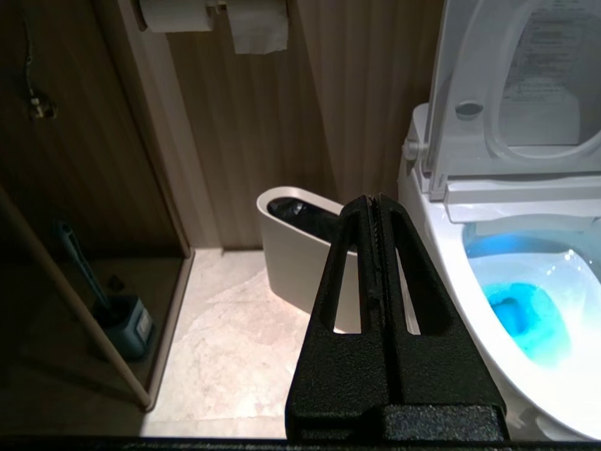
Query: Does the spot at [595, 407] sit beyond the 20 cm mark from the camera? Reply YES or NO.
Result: YES
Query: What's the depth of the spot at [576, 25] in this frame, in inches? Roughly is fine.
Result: The spot at [576, 25] sits about 25 in away.
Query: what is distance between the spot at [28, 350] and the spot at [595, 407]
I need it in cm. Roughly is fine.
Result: That's roughly 123 cm.
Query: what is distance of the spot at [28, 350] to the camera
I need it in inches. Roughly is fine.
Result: Estimated at 43 in.
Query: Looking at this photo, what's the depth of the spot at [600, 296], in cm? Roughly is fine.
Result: The camera is 71 cm from the spot at [600, 296].
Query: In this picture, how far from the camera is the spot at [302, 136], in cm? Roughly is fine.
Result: It's 99 cm away.
